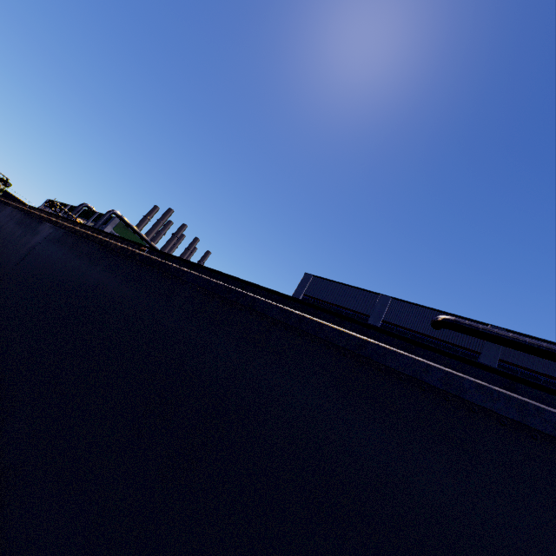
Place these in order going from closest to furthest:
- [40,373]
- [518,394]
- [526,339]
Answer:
[518,394], [40,373], [526,339]

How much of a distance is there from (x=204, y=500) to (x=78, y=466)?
1.19 meters

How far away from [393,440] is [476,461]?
36 centimetres

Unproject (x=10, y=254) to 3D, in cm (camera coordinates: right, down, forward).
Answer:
(-505, -45, 526)

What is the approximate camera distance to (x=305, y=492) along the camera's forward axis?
1508 millimetres

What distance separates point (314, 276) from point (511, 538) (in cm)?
2791

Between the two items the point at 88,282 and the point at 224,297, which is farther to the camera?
the point at 88,282

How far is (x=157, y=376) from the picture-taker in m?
2.32

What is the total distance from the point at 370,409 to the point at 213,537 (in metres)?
1.13

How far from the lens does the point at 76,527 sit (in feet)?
6.15

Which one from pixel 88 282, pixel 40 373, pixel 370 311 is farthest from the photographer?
pixel 370 311

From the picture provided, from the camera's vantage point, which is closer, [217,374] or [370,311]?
[217,374]

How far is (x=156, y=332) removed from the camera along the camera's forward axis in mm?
2621

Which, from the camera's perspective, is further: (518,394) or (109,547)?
(109,547)

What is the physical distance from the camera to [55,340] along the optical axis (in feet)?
10.4

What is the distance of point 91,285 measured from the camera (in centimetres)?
353

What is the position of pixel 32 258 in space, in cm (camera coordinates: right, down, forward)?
(-419, -33, 474)

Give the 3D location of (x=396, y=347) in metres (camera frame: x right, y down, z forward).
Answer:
(0.76, 0.44, 1.78)

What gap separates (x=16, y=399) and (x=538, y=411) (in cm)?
426

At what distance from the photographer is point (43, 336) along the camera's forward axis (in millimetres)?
3295

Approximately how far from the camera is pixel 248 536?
149 cm

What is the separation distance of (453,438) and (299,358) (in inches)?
37.2

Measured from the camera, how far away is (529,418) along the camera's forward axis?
133cm
